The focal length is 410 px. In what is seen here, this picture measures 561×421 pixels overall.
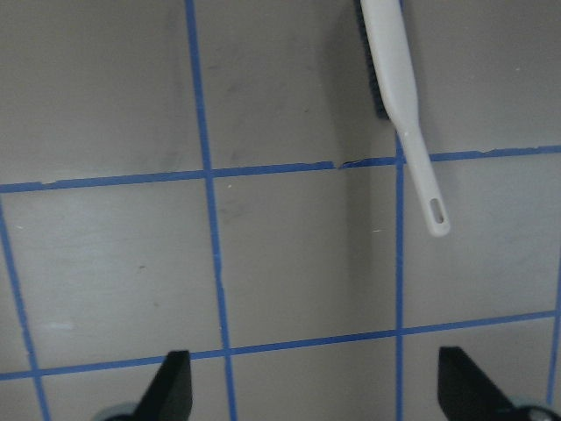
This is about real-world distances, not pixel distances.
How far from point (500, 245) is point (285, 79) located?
362mm

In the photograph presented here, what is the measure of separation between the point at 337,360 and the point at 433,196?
270mm

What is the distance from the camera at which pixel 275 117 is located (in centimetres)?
47.8

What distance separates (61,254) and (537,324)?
2.138 ft

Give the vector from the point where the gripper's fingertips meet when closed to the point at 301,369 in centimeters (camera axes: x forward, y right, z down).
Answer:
(39.8, 1.0, 16.3)

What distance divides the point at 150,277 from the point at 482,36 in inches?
19.65

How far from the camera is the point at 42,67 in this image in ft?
1.432

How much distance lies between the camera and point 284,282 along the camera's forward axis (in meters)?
0.526

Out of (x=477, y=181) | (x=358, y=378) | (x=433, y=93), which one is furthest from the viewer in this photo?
(x=358, y=378)

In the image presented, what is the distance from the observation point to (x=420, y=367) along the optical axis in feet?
1.897

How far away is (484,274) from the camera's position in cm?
55.6

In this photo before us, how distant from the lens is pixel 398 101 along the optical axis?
1.430ft

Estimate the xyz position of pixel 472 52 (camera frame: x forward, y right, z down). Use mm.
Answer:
(486, 224, -187)

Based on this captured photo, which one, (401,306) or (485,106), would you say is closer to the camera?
(485,106)

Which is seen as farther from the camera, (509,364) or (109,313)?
(509,364)

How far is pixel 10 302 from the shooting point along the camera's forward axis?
491mm

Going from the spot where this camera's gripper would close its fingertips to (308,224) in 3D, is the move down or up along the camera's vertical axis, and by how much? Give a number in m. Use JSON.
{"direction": "up", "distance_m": 0.038}

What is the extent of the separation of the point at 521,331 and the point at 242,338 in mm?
401

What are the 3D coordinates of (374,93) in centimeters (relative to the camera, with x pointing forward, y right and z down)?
(48.4, 10.6, -13.7)

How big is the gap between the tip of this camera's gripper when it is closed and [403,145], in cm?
33.4

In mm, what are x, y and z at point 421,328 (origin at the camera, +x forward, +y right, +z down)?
(564, 188, 168)

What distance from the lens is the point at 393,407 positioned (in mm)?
588

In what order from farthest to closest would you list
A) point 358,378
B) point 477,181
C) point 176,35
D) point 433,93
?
point 358,378 → point 477,181 → point 433,93 → point 176,35

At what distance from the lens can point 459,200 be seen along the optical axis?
0.527 metres

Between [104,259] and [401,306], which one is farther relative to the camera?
[401,306]

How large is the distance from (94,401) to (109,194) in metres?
0.281

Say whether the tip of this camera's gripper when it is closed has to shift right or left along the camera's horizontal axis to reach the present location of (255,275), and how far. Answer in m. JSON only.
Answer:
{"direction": "left", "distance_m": 0.050}
